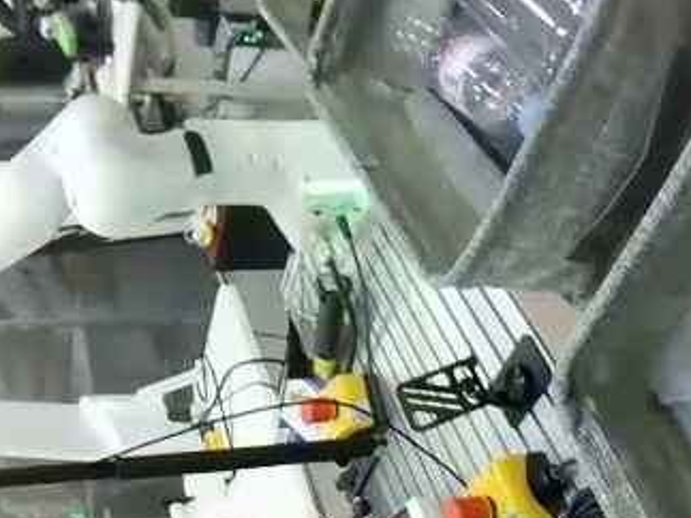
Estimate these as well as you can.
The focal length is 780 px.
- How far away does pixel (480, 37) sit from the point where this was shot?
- I'd say 0.56 m.
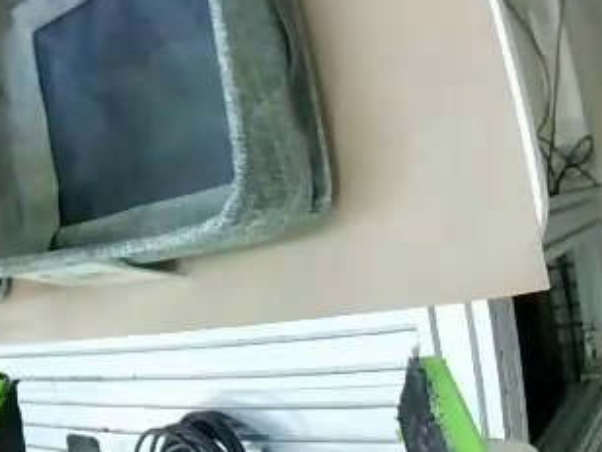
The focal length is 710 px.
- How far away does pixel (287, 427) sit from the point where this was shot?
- I'd say 0.60 m.
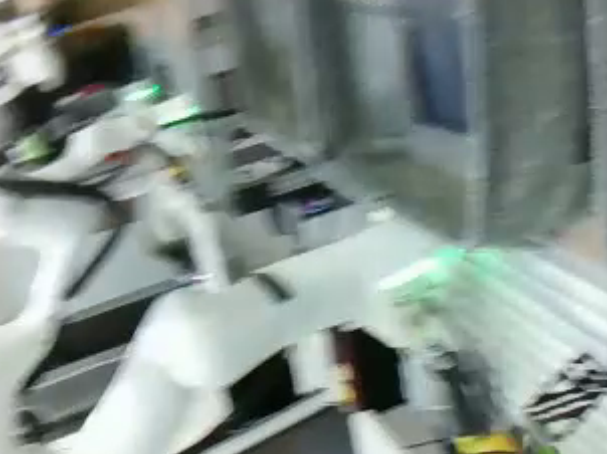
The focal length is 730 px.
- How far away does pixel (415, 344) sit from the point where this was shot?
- I'd say 0.98 m.
